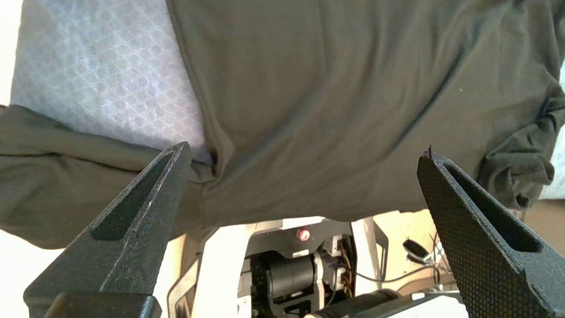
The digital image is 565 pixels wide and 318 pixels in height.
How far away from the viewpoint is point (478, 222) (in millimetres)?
81

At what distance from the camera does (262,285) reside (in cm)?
73.5

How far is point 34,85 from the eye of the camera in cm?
20.2

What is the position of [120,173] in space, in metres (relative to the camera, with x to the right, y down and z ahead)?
(-0.115, 0.011, 0.211)

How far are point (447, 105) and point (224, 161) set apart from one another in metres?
0.239

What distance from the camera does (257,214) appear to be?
0.287m

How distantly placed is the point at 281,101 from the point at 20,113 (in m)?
0.172

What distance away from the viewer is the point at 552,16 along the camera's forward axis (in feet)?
1.150

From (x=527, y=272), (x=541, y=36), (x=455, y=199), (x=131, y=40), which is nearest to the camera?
(x=527, y=272)

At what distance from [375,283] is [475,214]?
0.808 metres

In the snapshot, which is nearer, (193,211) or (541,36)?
(193,211)

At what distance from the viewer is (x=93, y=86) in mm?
199

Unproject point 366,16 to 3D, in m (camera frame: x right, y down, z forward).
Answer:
(0.070, -0.118, 0.251)

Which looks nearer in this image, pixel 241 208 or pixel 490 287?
pixel 490 287

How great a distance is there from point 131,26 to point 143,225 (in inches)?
6.31

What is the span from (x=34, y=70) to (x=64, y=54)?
2.8cm

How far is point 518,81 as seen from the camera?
35.7 cm

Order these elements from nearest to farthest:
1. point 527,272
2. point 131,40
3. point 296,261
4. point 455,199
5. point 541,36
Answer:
point 527,272, point 455,199, point 131,40, point 541,36, point 296,261

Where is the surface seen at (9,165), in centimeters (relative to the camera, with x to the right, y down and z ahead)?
(-18.0, 0.4, 19.5)

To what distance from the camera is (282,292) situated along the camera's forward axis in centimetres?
73.2

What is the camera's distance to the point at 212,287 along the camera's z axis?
612 millimetres

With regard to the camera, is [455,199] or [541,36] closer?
[455,199]

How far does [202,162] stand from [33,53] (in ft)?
0.434
